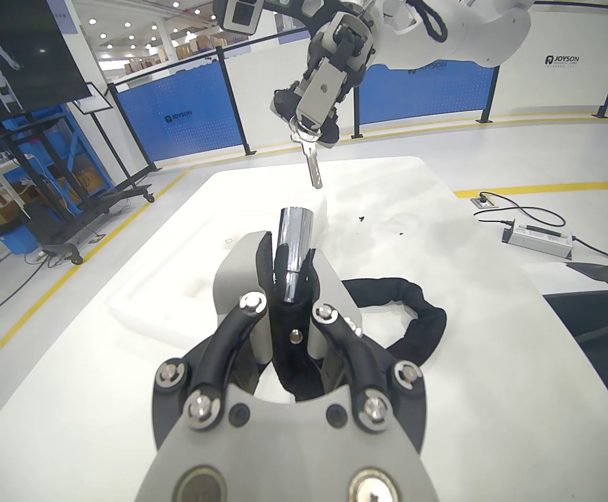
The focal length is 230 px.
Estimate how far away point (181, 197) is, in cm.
234.1
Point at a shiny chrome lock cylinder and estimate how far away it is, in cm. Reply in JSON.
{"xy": [292, 228], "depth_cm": 12.1}
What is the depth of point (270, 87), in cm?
255.0
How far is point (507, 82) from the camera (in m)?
2.33
